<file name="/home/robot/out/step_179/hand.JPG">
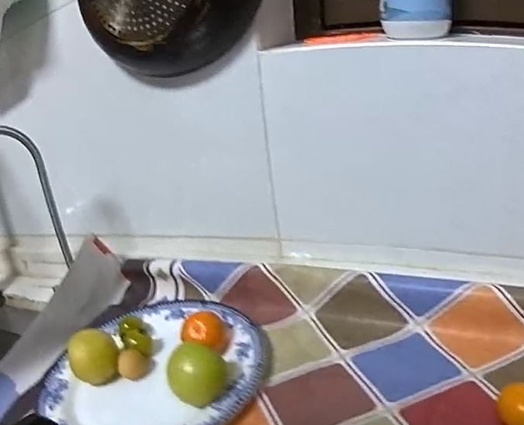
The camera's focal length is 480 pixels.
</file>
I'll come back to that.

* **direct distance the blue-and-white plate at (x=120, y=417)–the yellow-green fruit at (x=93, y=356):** 61 millimeters
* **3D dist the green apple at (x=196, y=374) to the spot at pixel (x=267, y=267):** 151 millimeters
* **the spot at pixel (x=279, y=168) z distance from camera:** 448 millimeters
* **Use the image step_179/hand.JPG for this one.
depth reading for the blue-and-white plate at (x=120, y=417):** 354 millimeters
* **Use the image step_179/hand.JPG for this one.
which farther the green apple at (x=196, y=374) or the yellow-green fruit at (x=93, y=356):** The yellow-green fruit
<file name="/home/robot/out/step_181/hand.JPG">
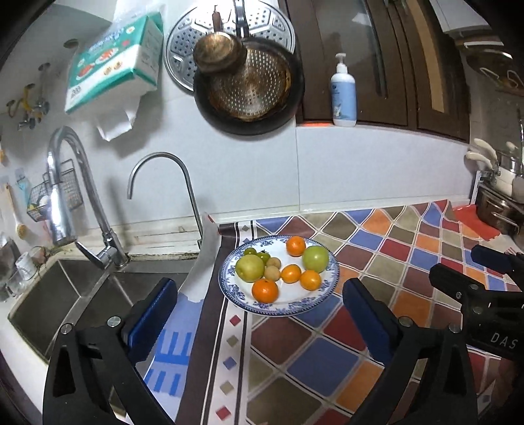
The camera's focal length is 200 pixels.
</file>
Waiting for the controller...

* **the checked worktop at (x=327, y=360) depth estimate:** 199 millimeters
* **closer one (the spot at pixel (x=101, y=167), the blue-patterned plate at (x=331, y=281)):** The blue-patterned plate at (x=331, y=281)
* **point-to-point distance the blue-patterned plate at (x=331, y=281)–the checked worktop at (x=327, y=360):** 139 millimeters
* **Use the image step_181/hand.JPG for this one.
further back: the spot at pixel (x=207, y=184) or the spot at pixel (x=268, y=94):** The spot at pixel (x=207, y=184)
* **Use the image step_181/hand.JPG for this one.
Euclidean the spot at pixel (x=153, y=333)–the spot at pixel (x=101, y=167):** 568 millimeters
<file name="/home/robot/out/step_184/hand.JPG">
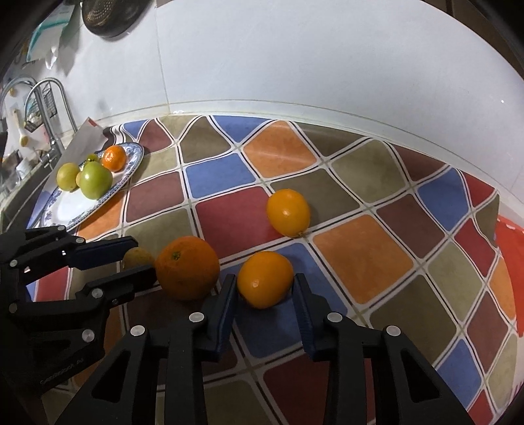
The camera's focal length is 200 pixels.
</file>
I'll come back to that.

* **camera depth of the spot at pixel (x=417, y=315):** 107 millimeters
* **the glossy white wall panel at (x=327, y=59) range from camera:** 156 millimeters
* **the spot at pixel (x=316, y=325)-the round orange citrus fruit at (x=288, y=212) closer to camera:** The spot at pixel (x=316, y=325)
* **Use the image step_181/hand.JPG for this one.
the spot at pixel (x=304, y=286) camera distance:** 309 millimeters
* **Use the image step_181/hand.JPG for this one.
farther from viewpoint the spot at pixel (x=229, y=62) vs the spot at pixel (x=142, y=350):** The spot at pixel (x=229, y=62)
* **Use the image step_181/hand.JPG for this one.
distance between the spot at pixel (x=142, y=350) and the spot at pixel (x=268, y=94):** 403 millimeters
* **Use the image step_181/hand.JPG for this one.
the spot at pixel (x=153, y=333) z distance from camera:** 72 millimeters
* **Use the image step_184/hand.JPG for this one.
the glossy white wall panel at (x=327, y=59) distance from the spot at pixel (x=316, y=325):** 242 millimeters
